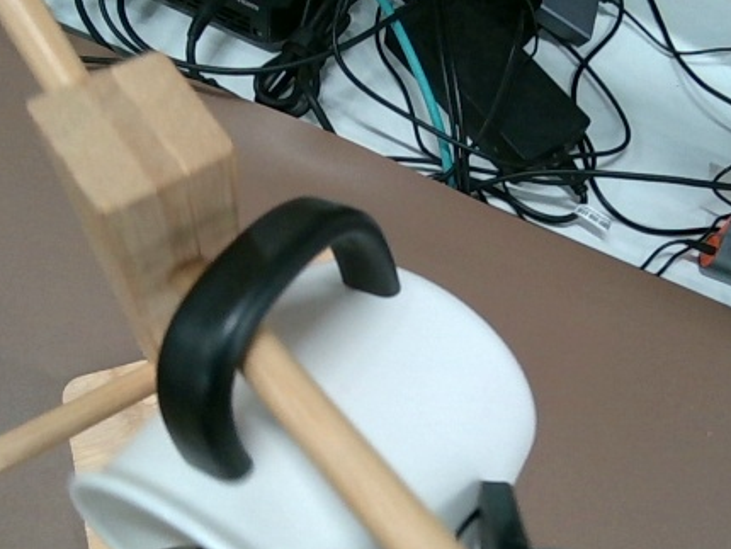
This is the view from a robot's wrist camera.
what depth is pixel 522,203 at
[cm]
54.7
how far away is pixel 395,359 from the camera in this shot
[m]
0.154
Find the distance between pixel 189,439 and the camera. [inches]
4.7
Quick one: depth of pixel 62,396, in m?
0.423
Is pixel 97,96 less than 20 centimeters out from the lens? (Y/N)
Y
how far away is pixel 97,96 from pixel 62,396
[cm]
35.4
